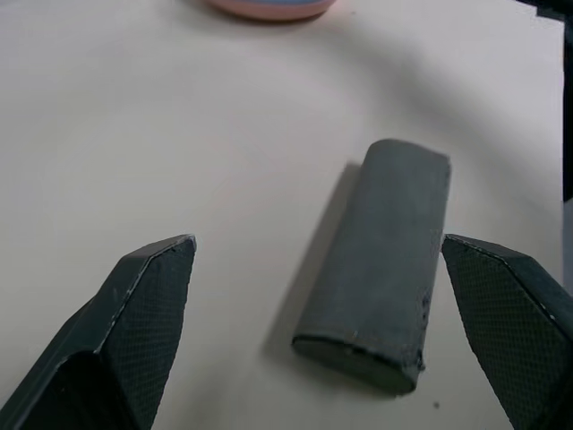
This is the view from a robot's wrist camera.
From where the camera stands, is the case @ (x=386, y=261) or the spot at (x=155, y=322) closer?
the spot at (x=155, y=322)
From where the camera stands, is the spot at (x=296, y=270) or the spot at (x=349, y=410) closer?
the spot at (x=349, y=410)
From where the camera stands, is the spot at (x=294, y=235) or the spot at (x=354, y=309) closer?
the spot at (x=354, y=309)
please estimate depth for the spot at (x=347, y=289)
approx. 16.0 cm
